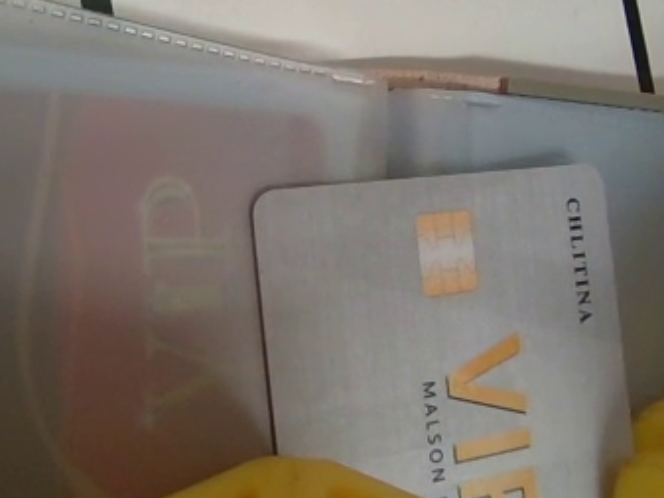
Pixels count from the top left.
the silver card at (444, 329) distance from lens (cm) = 10.7
closest between the spot at (395, 134) and the red credit card at (109, 268) = red credit card at (109, 268)
distance from the silver card at (444, 329) to the red credit card at (109, 268) (cm) = 4.6
shallower of the spot at (556, 493) and the spot at (174, 463) = spot at (174, 463)
